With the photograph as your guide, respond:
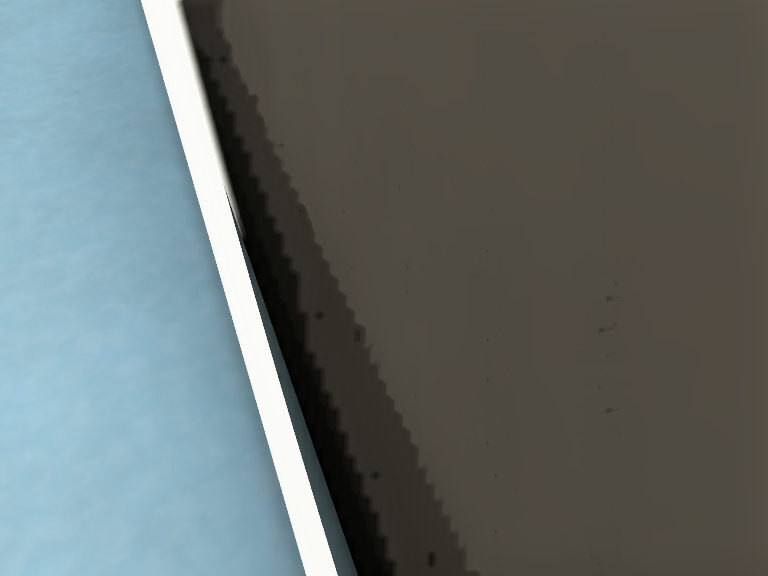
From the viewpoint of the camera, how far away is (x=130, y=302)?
1.145 meters

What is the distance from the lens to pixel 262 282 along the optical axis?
104.3 centimetres

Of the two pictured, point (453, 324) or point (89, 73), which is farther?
point (89, 73)

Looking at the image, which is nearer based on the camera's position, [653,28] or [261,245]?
[653,28]

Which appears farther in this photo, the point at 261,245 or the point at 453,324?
the point at 261,245

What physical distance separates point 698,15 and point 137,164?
5.126 ft

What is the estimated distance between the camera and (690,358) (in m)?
0.095

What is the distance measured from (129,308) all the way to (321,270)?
864mm

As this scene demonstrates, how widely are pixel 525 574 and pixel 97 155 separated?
1.578 m

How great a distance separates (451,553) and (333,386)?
0.256 meters

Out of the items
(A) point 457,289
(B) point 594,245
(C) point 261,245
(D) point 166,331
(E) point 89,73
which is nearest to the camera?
(B) point 594,245

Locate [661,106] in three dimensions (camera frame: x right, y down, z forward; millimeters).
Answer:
(43, -28, 87)

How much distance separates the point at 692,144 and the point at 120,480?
39.34 inches

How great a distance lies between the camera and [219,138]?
1.088 metres

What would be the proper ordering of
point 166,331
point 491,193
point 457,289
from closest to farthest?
point 491,193 → point 457,289 → point 166,331

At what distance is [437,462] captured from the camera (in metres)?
0.260

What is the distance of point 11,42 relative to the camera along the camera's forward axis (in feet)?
6.161

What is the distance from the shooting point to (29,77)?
5.673 feet

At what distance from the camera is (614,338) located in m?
0.113

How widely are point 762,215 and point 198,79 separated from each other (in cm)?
130.5

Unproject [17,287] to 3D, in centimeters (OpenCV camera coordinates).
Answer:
(-76.6, -0.1, 116.3)

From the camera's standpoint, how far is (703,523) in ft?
0.339

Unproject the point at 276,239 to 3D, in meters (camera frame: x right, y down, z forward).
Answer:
(-0.122, -0.055, 0.634)
